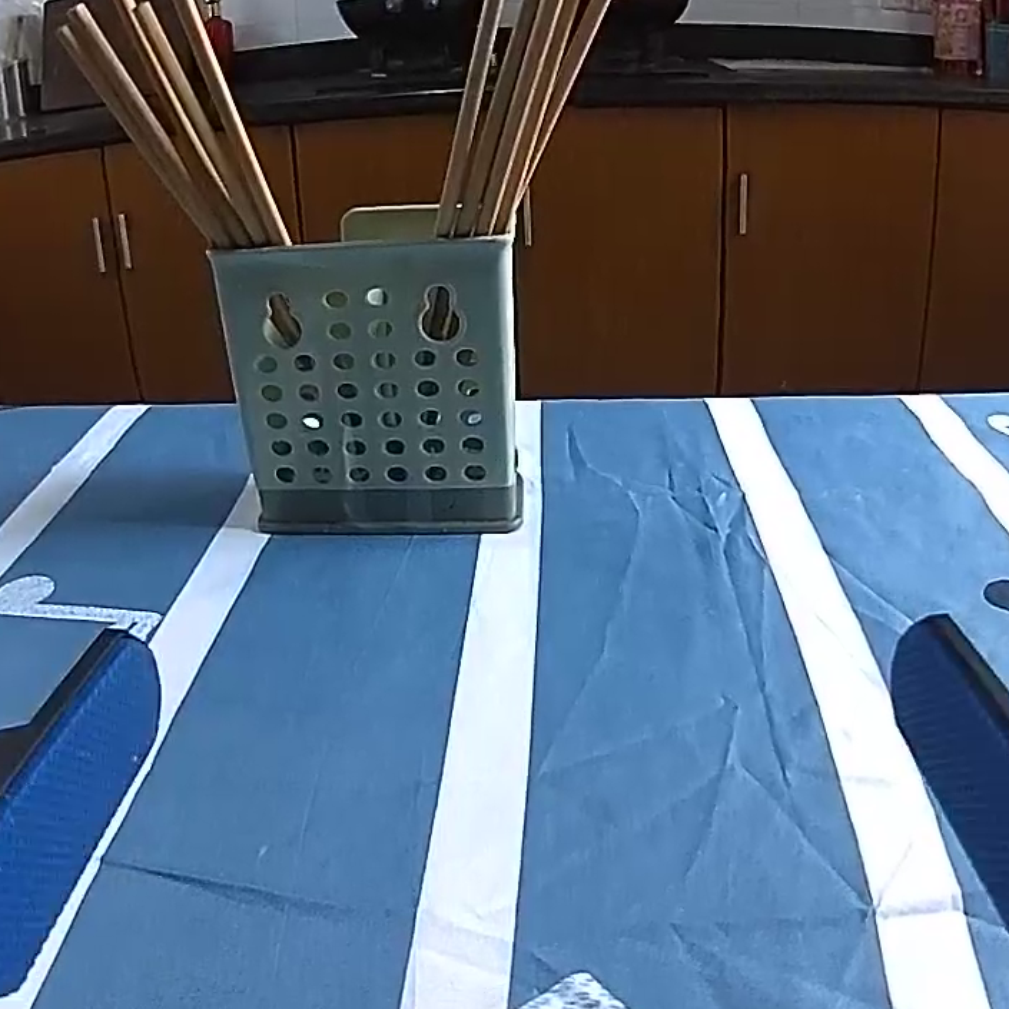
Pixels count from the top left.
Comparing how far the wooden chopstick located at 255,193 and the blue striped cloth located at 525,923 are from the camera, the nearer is the blue striped cloth.
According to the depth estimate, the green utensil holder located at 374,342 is 38 cm from the camera.
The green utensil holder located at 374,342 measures 13 cm across.
